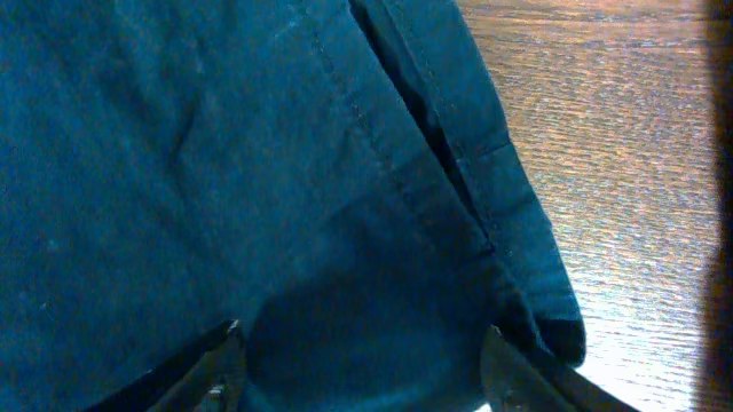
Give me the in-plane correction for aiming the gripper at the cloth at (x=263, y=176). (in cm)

left 2.9 centimeters / up 3.3 centimeters

